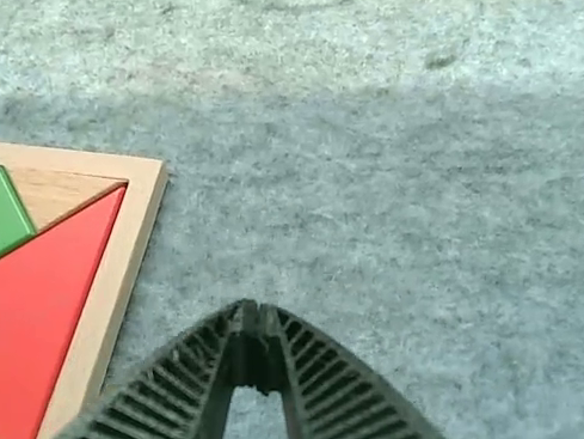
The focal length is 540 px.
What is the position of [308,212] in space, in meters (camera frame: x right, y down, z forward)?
(0.006, -0.002, 0.187)

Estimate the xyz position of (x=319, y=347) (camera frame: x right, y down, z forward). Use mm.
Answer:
(6, 26, 112)

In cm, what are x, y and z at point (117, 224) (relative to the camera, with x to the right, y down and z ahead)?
(-5.8, 0.2, 18.0)

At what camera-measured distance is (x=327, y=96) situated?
8.22 inches

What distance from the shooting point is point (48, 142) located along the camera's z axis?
0.687 ft

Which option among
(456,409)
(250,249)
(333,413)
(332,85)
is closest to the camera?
(333,413)

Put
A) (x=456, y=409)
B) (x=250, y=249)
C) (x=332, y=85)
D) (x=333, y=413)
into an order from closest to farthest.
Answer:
(x=333, y=413), (x=456, y=409), (x=250, y=249), (x=332, y=85)

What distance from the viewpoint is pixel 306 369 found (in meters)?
0.104

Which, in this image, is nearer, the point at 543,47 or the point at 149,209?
the point at 149,209

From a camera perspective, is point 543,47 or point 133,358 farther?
point 543,47

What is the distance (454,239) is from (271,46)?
11.0cm

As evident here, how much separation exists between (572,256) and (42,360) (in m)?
0.167

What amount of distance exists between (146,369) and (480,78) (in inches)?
6.57

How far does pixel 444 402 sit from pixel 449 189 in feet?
0.232

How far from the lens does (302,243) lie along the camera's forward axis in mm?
182

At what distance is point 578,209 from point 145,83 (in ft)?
0.552

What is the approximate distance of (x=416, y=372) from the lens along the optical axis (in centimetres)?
16.1

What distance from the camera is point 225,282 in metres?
0.177

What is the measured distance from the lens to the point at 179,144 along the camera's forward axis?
204 mm

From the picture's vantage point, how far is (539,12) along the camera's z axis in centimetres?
22.0

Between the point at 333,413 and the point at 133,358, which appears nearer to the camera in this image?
the point at 333,413

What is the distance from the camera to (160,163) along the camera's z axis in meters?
0.190

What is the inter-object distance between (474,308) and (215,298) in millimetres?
82
